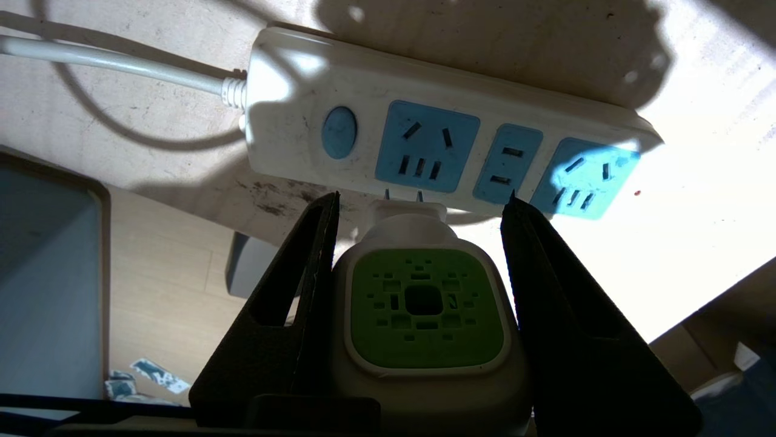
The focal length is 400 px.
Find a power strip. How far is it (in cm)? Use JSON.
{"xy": [370, 120], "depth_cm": 14.9}
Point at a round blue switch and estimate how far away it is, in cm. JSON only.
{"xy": [337, 134], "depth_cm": 15.2}
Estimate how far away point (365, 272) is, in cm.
9.3
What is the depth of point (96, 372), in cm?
154.6
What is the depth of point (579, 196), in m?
0.165
